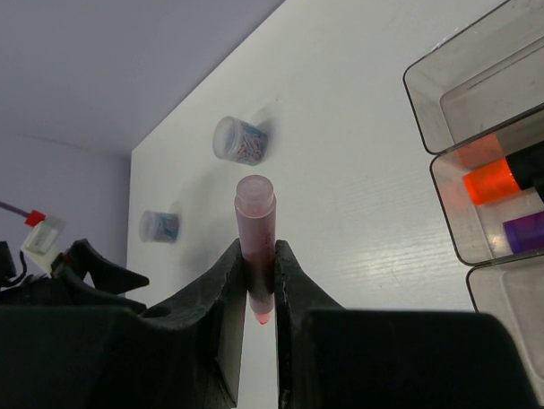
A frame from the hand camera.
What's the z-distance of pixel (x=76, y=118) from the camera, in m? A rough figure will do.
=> 0.78 m
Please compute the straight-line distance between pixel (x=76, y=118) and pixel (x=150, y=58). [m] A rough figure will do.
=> 0.29 m
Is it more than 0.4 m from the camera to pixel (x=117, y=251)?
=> yes
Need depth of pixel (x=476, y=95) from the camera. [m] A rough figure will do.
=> 0.29 m
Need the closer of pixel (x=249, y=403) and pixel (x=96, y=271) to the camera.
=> pixel (x=249, y=403)
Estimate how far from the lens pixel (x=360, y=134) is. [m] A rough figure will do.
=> 0.37 m
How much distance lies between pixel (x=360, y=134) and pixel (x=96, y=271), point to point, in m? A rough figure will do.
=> 0.42 m
